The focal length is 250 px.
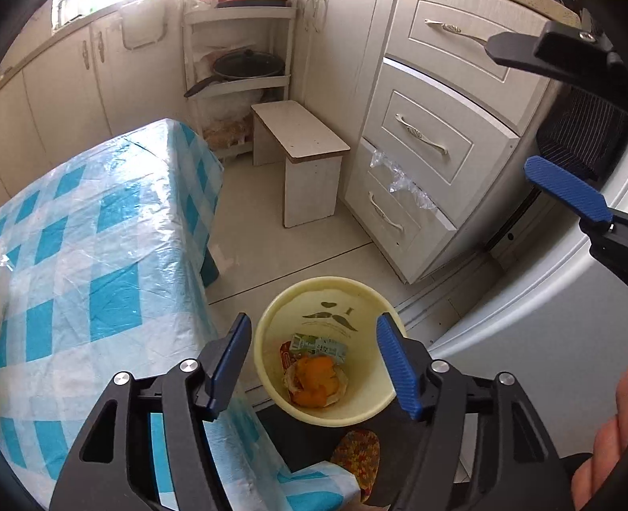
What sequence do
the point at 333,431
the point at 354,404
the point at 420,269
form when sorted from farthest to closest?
1. the point at 420,269
2. the point at 333,431
3. the point at 354,404

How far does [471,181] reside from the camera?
34.6 cm

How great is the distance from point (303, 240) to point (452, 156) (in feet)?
1.58

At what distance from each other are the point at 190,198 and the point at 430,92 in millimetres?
472

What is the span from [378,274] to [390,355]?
0.62 m

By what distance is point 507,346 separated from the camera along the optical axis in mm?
230

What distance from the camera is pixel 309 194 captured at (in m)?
0.69

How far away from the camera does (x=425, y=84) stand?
1.102 feet

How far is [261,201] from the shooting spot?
0.80 metres

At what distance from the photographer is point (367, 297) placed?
0.37 metres

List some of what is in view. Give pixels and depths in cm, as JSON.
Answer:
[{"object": "red wrapper", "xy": [286, 351], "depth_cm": 48.3}, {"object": "lidded pan", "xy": [248, 65], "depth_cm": 67.3}, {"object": "knitted slipper", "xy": [356, 454], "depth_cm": 36.9}, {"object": "green carton", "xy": [320, 345], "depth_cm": 46.5}]

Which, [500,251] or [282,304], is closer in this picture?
[282,304]

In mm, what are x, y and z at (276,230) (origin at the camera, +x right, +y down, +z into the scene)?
(-113, -76, 740)

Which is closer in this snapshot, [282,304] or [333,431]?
[282,304]

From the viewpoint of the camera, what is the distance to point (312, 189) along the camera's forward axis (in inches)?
26.50

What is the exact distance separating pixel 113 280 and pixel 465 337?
0.45 m

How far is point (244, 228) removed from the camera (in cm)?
73.0

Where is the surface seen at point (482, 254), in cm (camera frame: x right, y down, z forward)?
(67.6, -0.5, 81.8)
